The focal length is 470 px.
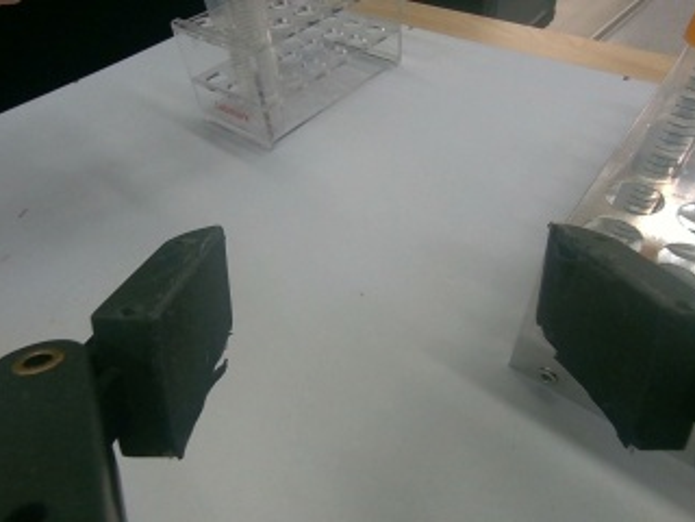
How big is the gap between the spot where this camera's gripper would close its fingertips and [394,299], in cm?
12.5

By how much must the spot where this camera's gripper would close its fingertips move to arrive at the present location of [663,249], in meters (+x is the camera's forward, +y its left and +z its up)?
(0.035, -0.090, 0.010)

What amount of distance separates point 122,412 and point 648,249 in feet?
0.50

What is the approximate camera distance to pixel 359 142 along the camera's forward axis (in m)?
0.33

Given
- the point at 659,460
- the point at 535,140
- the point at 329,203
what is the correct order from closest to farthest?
the point at 659,460, the point at 329,203, the point at 535,140

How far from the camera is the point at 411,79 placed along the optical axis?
1.258 feet

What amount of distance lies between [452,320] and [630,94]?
0.815ft

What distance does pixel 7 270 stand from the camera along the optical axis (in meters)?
0.27

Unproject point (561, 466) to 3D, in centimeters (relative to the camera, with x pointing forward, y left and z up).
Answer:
(17.6, -8.1, -7.7)

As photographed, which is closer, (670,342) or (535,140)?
(670,342)

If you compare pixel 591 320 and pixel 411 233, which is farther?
pixel 411 233

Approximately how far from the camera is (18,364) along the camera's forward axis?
2.62 inches

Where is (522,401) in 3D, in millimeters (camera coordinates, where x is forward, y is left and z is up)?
(195, -73, -58)

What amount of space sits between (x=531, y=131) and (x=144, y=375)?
0.31 metres

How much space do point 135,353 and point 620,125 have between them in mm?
347

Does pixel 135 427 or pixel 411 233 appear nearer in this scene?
pixel 135 427

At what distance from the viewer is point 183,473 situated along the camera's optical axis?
186mm

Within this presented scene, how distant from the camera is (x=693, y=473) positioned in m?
0.17

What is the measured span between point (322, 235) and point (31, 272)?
167 millimetres

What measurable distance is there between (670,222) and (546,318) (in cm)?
9.0

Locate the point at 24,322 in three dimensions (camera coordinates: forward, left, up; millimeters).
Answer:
(245, 167, -32)

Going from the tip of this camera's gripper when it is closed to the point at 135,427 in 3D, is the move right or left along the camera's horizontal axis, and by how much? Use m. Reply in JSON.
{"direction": "left", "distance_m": 0.043}

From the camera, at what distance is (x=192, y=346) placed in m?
0.08

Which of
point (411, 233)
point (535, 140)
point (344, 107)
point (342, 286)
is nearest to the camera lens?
point (342, 286)

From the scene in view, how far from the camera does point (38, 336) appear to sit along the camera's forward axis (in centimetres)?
23.9

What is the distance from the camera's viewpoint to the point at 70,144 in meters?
0.36

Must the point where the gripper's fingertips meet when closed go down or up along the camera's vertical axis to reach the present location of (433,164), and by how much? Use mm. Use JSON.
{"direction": "up", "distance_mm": 69}
